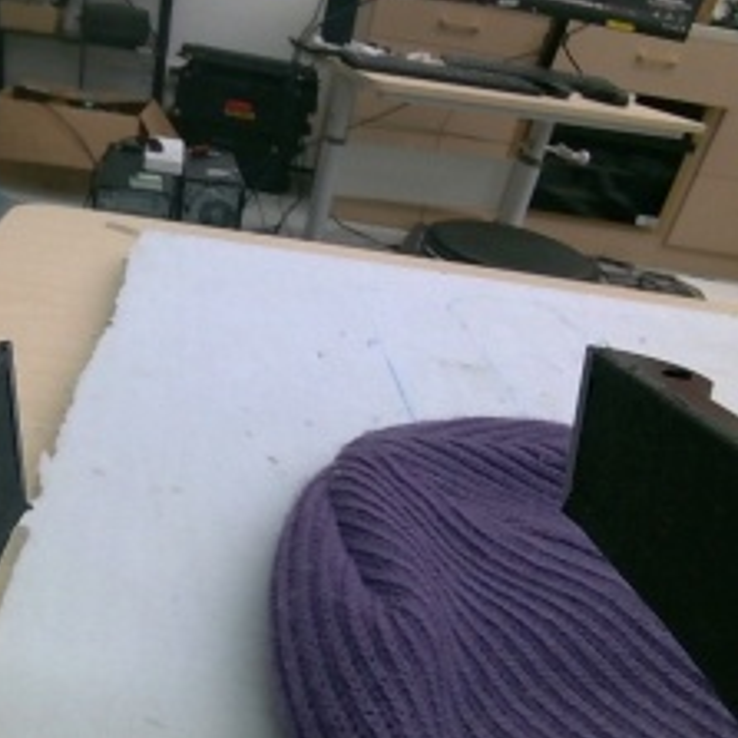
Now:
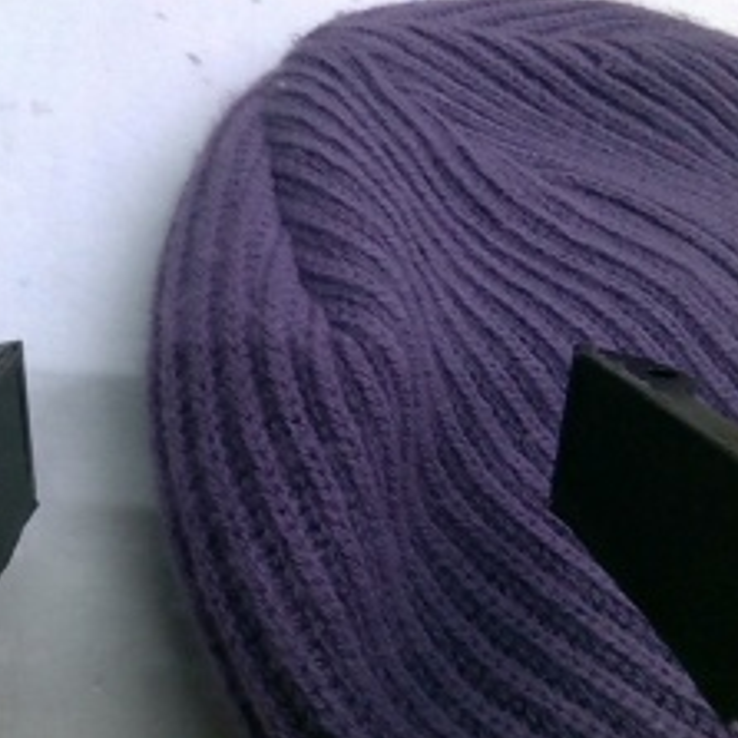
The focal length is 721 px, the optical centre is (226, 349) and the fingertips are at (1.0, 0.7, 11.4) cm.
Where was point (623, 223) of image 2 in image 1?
[569, 554]
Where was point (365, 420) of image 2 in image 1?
[414, 661]
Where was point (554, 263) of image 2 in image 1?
[526, 579]
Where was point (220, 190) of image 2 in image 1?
[307, 532]
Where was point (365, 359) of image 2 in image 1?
[409, 625]
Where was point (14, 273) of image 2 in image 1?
[168, 592]
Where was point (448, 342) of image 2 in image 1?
[462, 626]
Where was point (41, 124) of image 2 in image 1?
[178, 499]
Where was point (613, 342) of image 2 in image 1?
[575, 632]
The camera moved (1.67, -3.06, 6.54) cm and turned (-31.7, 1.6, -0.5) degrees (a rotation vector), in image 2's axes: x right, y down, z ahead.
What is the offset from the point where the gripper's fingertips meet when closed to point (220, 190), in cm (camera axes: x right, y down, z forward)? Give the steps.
Same point in image 1: (307, 532)
Lens distortion: small
With the camera's turn undone = (307, 532) rotated by (31.7, -1.6, 0.5) degrees = (287, 123)
Parallax in x = 287 − 220 = 67 px
Pixels from centre = 287 − 226 = 61 px
Depth = (focal length × move right − pixels from centre × move ahead) / parallax = (721 × 1.67 − 61 × 6.54) / 67 = (1204.07 − 398.94) / 67 = 805.13 / 67 = 12.0 cm
Right of the camera = (x − centre x) × depth / focal length = (220 − 226) × 12.0 / 721 = -0.1 cm
Down from the camera = (y − centre y) × depth / focal length = (190 − 349) × 12.0 / 721 = -2.6 cm
From the fingertips = (right, down, depth) − fingertips = (-0.1, -2.6, 12.0) − (1.0, 0.7, 11.4) = (-1.1, -3.3, 0.6) cm
Between the fingers? no
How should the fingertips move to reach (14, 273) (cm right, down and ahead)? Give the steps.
Same point in image 1: (168, 592)
Lens distortion: small
With the camera's turn undone = (168, 592) rotated by (31.7, -1.6, 0.5) degrees = (149, 181)
Parallax in x = 149 − 14 = 135 px
Pixels from centre = 149 − 226 = -77 px
Depth = (focal length × move right − pixels from centre × move ahead) / parallax = (721 × 1.67 − (-77) × 6.54) / 135 = (1204.07 − (-503.58)) / 135 = 1707.65 / 135 = 12.6 cm
Right of the camera = (x − centre x) × depth / focal length = (14 − 226) × 12.6 / 721 = -3.7 cm
Down from the camera = (y − centre y) × depth / focal length = (273 − 349) × 12.6 / 721 = -1.3 cm
From the fingertips = (right, down, depth) − fingertips = (-3.7, -1.3, 12.6) − (1.0, 0.7, 11.4) = (-4.7, -2.0, 1.2) cm
Between the fingers? no
